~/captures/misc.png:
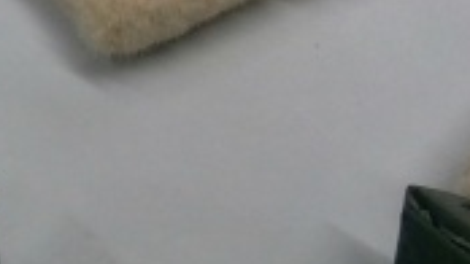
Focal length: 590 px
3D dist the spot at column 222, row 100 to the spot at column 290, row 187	25 mm
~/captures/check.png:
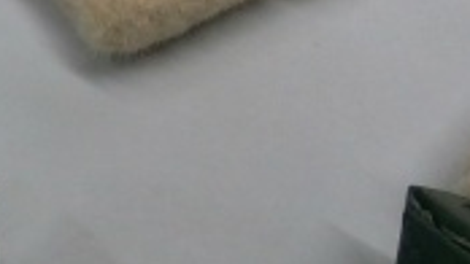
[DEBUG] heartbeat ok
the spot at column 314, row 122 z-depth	129 mm
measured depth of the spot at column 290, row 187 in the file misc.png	119 mm
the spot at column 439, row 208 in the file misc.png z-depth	86 mm
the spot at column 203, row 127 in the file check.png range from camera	125 mm
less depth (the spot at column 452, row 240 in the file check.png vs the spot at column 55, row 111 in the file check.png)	The spot at column 452, row 240 in the file check.png
